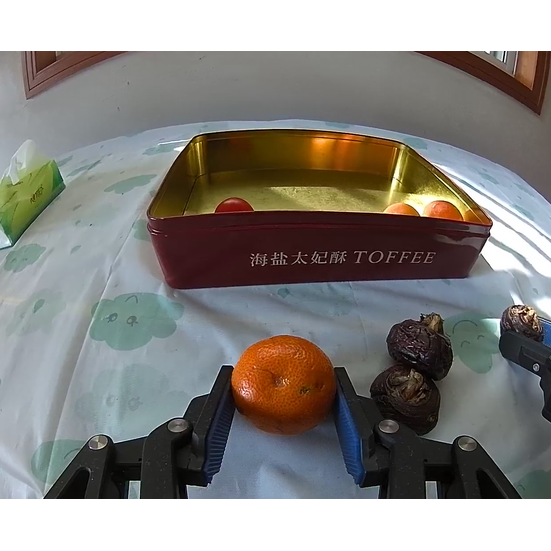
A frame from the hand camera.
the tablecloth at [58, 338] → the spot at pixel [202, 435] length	13.9 cm.
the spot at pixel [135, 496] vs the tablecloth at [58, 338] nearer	The spot at pixel [135, 496].
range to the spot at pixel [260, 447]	10.0 cm.
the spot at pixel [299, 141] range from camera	27.4 cm.
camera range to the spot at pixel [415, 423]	9.2 cm.
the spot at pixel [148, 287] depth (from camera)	16.6 cm.
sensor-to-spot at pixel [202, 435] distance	6.7 cm.
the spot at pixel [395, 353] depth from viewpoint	11.6 cm.
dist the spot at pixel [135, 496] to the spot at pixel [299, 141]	32.3 cm.
